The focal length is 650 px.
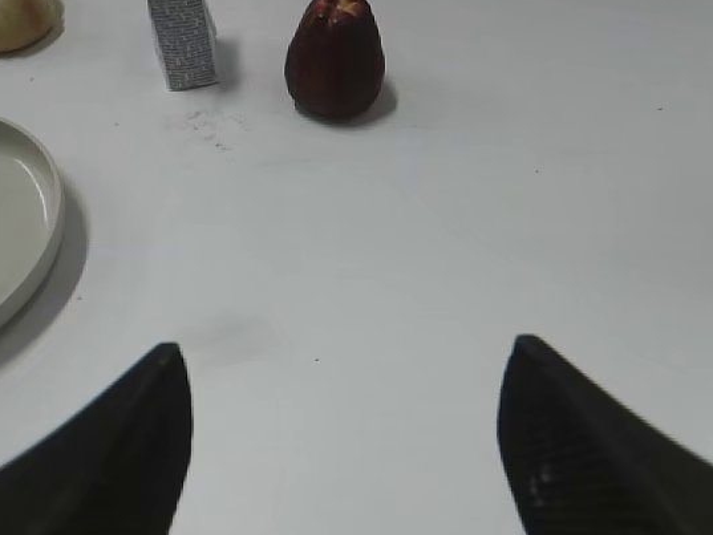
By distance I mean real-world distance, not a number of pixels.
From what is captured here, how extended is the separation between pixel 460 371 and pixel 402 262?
0.280 ft

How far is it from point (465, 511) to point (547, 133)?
29.5cm

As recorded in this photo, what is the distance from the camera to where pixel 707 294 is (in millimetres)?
405

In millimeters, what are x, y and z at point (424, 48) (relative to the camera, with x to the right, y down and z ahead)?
(59, -191, 567)

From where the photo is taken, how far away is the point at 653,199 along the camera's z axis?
45.5 cm

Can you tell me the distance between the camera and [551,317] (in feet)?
1.308

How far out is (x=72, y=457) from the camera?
0.079 m

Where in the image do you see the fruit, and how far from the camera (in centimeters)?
(333, 55), 46.7 centimeters

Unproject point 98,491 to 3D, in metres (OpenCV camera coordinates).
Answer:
(-0.029, 0.026, 0.075)

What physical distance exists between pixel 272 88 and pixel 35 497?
0.502 metres

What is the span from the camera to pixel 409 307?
0.406m

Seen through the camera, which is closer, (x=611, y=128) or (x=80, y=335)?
(x=80, y=335)

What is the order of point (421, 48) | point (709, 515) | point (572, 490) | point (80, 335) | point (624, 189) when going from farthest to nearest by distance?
point (421, 48)
point (624, 189)
point (80, 335)
point (572, 490)
point (709, 515)

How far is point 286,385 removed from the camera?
377 mm

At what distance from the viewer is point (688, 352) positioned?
1.251 ft

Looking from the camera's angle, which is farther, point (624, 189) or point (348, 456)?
point (624, 189)

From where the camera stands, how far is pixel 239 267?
16.85 inches

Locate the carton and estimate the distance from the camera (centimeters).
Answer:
(179, 21), 49.0 centimeters

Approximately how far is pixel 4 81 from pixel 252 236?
0.284 m
